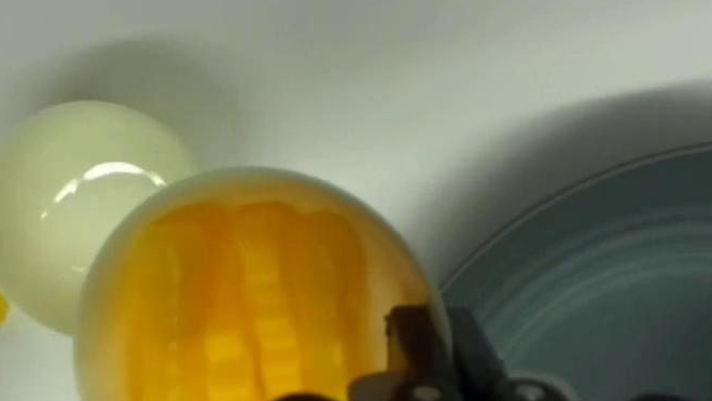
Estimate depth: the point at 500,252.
Estimated at 274 millimetres.

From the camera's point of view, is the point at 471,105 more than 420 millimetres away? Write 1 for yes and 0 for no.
0

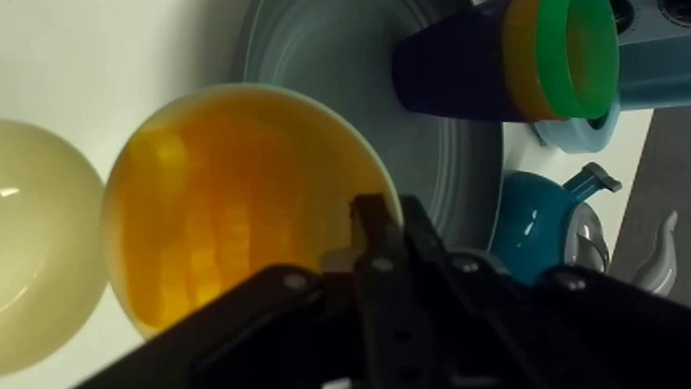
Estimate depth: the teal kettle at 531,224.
Estimated at 463 millimetres.

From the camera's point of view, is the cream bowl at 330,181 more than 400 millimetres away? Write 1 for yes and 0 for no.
0

